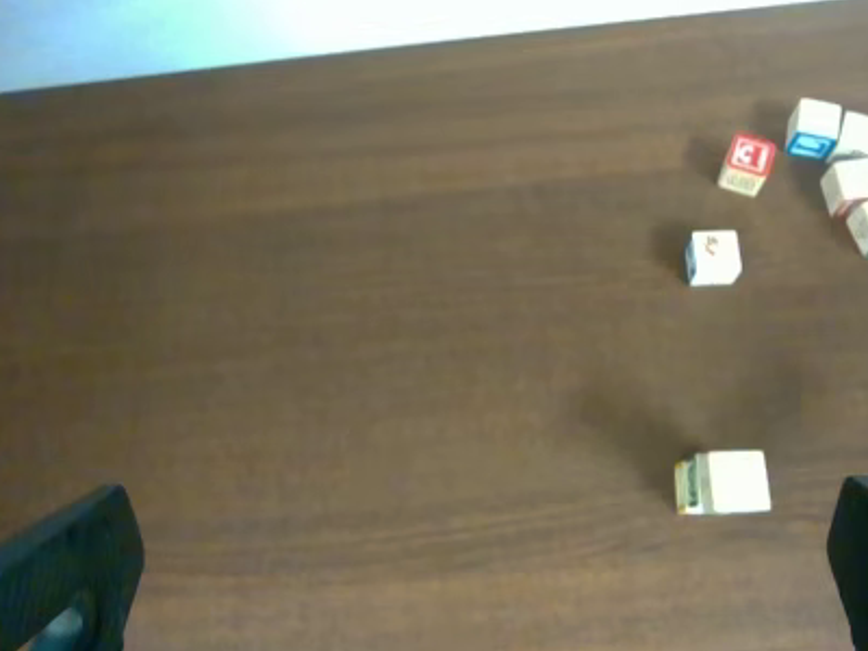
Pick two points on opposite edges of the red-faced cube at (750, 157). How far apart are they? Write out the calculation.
Actual span ≈ 4.1 cm
Endpoints: (739, 191), (757, 137)
Apparent span = √((757 - 739)² + (191 - 137)²) = 57 px
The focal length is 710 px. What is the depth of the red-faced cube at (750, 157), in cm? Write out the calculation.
Depth = focal length × actual span / apparent span = 710 × 4.1 / 57 = 51.1 cm
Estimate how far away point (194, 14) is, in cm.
56.2
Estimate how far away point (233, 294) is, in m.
0.54
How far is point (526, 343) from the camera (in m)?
0.51
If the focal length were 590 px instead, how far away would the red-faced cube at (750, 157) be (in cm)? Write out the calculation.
Depth = focal length × actual span / apparent span = 590 × 4.1 / 57 = 42.4 cm
